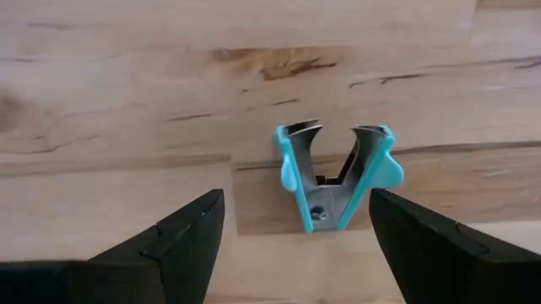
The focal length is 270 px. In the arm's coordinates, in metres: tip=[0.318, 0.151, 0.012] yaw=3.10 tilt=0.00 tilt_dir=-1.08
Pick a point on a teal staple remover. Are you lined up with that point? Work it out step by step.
Teal staple remover: pixel (336, 176)
Spot straight below the gripper: (298, 180)
Offset right in the picture ≈ 0.020 m
Offset up in the picture ≈ -0.003 m
Picture right, in the arm's axes = (cos(yaw), sin(yaw)) = (cos(3.10), sin(3.10)) = (-0.999, 0.042)
Picture up, in the arm's axes = (-sin(yaw), cos(yaw)) = (-0.042, -0.999)
Move = offset right × picture right + offset up × picture up = 0.020 × (-0.999, 0.042) + (-0.003) × (-0.042, -0.999) = (-0.020, 0.004) m
Target = tip + move = (0.318, 0.151) + (-0.020, 0.004) = (0.298, 0.155) m
Distance to move = √((-0.020)² + 0.004²) = 0.02040 m
Lined up (within 0.02 m)? 0.02040 ≥ 0.02, so no
